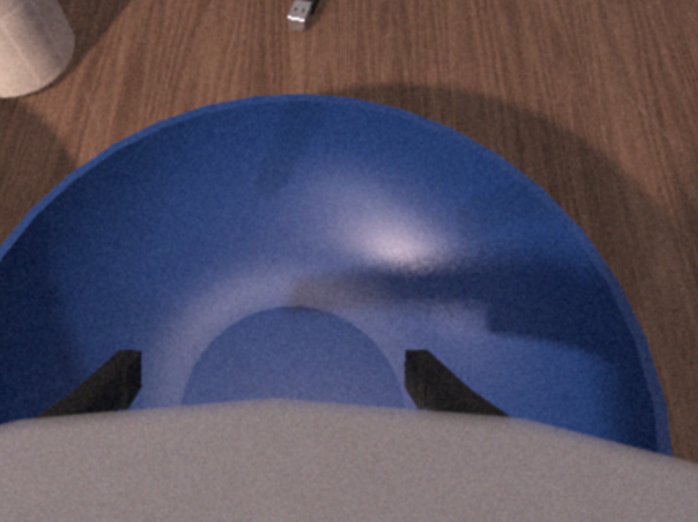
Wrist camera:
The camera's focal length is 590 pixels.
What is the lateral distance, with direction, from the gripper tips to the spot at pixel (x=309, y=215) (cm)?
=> 1.3 cm to the right to line up with the spot at pixel (x=309, y=215).
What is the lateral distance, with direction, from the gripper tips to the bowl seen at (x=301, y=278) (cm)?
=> 1.0 cm to the right to line up with the bowl seen at (x=301, y=278).
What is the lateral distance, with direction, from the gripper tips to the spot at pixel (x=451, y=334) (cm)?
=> 5.9 cm to the right to line up with the spot at pixel (x=451, y=334).
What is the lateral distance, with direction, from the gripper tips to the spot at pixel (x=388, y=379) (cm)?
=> 3.8 cm to the right to line up with the spot at pixel (x=388, y=379).
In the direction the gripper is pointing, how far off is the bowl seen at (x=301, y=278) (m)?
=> Still 0.068 m.
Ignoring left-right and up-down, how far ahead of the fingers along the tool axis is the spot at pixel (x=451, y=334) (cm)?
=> About 4.9 cm, forward only.
